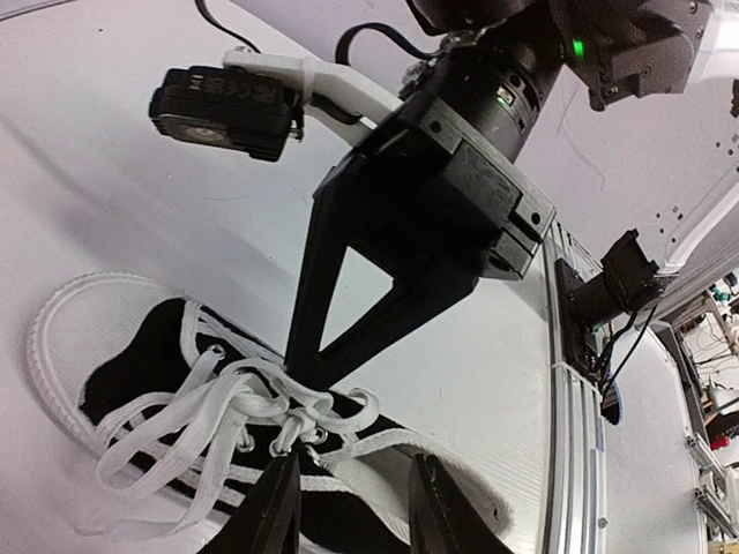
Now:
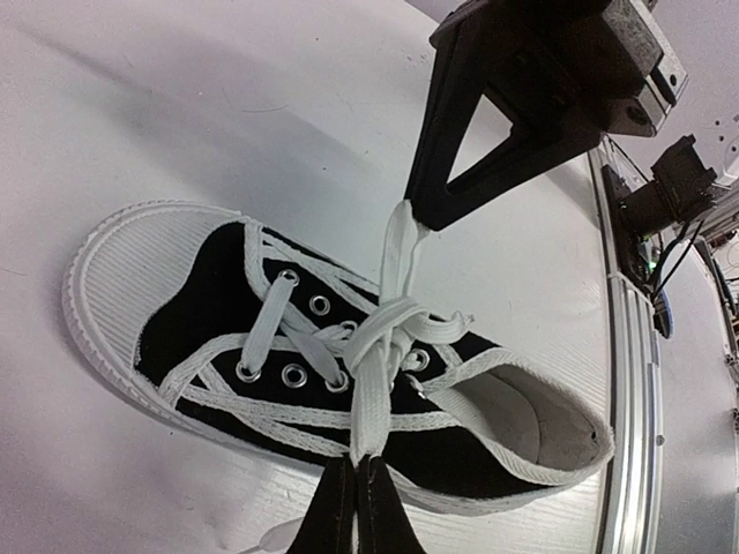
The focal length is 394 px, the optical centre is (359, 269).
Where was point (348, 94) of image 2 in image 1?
[304, 188]
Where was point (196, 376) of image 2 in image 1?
[128, 422]
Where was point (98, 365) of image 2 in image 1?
[49, 401]
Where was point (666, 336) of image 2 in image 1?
[615, 422]
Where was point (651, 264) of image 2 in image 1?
[599, 353]
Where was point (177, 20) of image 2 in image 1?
hidden
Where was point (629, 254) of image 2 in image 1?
[576, 344]
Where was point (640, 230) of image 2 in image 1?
[588, 320]
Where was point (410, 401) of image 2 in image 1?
[305, 465]
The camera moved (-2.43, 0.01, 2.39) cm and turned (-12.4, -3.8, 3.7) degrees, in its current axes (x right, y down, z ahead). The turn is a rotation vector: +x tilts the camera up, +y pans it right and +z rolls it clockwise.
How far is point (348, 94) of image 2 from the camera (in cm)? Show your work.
In image 1: (304, 188)
Lens distortion: too large to triangulate
Depth ≈ 29.1 cm
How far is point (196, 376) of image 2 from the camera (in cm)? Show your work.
In image 1: (128, 422)
Lens distortion: too large to triangulate
Depth ≈ 11.8 cm
